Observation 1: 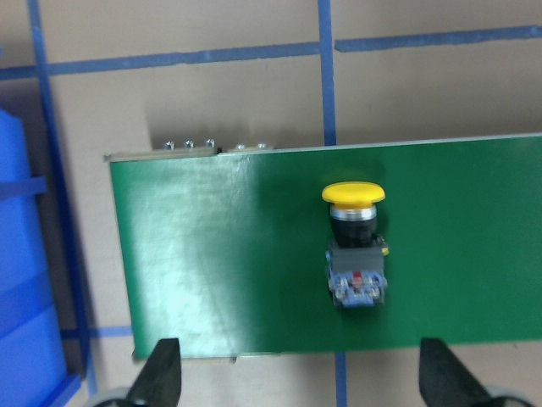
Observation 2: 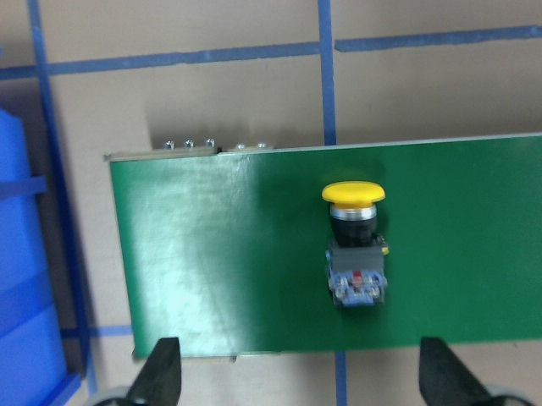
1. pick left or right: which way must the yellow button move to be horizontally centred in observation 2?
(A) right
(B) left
B
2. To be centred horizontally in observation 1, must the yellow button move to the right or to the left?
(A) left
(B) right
A
